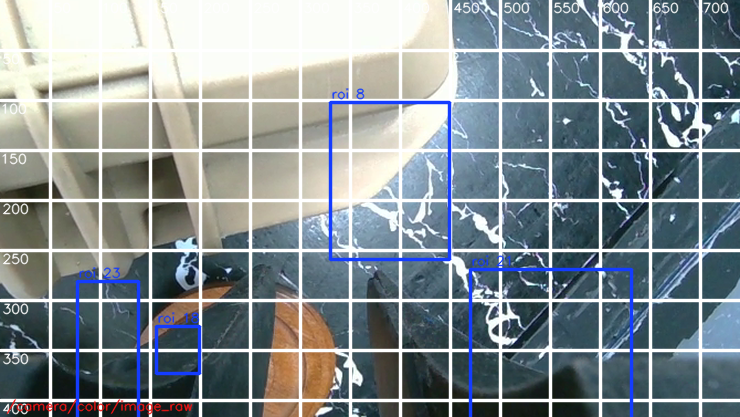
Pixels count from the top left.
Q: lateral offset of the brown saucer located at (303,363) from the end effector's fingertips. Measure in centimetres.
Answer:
Left: 1.1 centimeters
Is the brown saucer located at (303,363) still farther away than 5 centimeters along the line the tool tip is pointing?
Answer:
No
